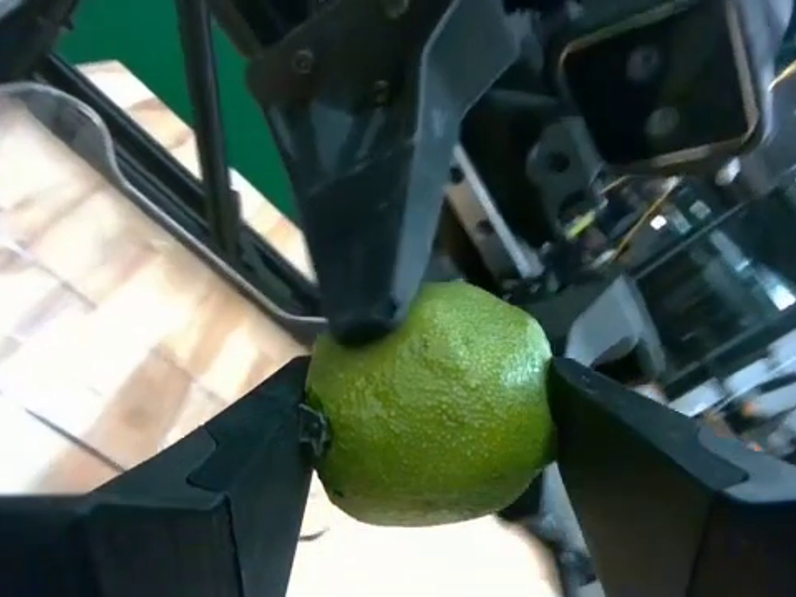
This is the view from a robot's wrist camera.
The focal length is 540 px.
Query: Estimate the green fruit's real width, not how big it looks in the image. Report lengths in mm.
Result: around 36 millimeters
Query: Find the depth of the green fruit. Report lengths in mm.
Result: around 83 millimeters
